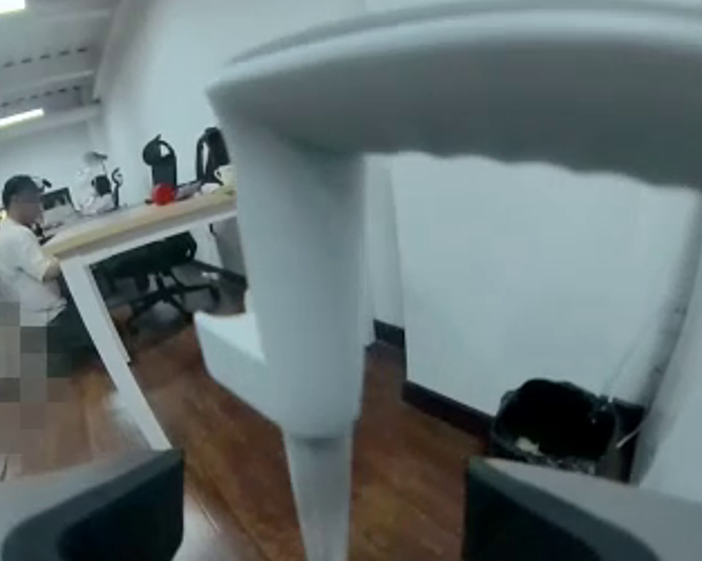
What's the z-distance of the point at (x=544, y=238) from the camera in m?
Approximately 0.609 m
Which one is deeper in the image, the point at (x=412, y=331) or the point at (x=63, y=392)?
The point at (x=63, y=392)
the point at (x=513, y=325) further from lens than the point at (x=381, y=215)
No
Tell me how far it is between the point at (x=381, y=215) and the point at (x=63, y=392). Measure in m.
Approximately 1.713 m
